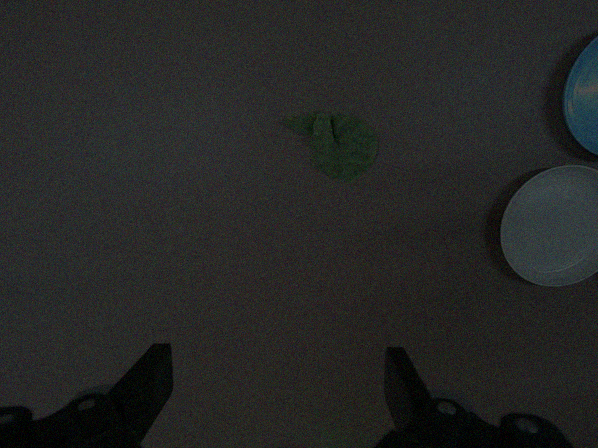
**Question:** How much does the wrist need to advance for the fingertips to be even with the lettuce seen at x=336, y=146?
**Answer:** 41.6 cm

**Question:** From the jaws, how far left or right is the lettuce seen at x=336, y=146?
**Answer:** right: 6.4 cm

